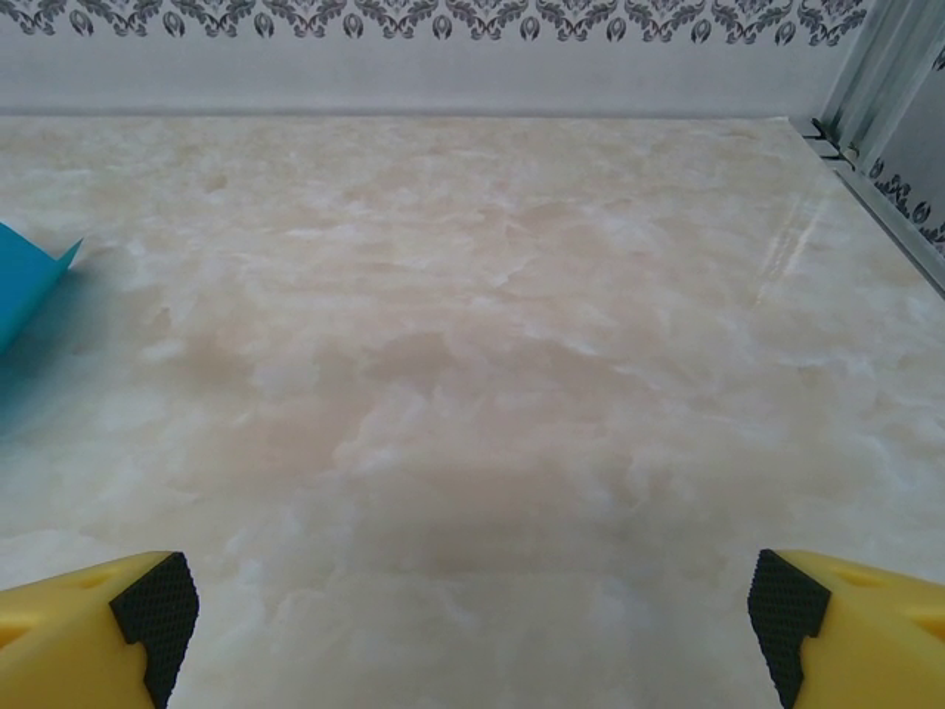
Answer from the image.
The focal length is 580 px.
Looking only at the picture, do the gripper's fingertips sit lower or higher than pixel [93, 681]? higher
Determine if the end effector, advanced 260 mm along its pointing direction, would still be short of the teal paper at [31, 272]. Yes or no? no
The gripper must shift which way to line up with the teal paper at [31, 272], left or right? left
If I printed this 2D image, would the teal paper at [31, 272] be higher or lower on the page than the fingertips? higher
